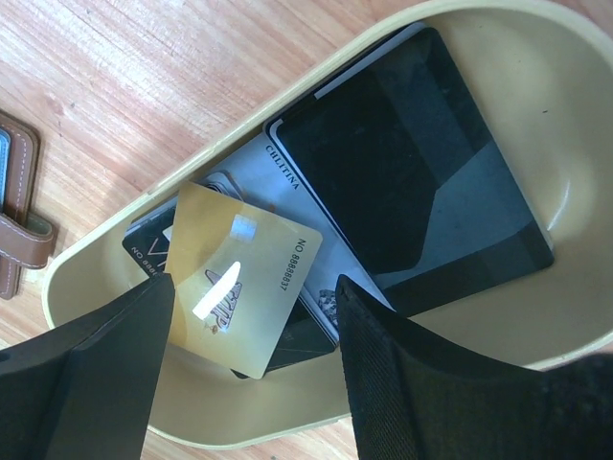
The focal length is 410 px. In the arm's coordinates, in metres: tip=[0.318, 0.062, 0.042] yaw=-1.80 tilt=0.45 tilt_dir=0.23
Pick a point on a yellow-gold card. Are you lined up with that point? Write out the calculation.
Yellow-gold card: pixel (243, 251)
Spot straight below the gripper: (256, 268)
Offset right in the image ≈ -0.005 m
Offset up in the image ≈ 0.007 m
Image right, in the arm's axes = (cos(yaw), sin(yaw)) = (cos(-1.80), sin(-1.80)) = (-0.227, -0.974)
Image up, in the arm's axes = (-sin(yaw), cos(yaw)) = (0.974, -0.227)
Move = offset right × image right + offset up × image up = -0.005 × (-0.227, -0.974) + 0.007 × (0.974, -0.227) = (0.008, 0.003) m
New position = tip + move = (0.318, 0.062) + (0.008, 0.003) = (0.326, 0.065) m
Distance to move = √(0.008² + 0.003²) = 0.009 m
Lined up (within 0.02 m)? 0.009 < 0.02, so yes
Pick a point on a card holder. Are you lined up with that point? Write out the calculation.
Card holder: pixel (17, 234)
Spot straight below the gripper: (256, 268)
Offset right in the image ≈ -0.109 m
Offset up in the image ≈ 0.001 m
Image right, in the arm's axes = (cos(yaw), sin(yaw)) = (cos(-1.80), sin(-1.80)) = (-0.227, -0.974)
Image up, in the arm's axes = (-sin(yaw), cos(yaw)) = (0.974, -0.227)
Move = offset right × image right + offset up × image up = -0.109 × (-0.227, -0.974) + 0.001 × (0.974, -0.227) = (0.026, 0.106) m
New position = tip + move = (0.318, 0.062) + (0.026, 0.106) = (0.344, 0.168) m
Distance to move = √(0.026² + 0.106²) = 0.109 m
Lined up (within 0.02 m)? 0.109 ≥ 0.02, so no
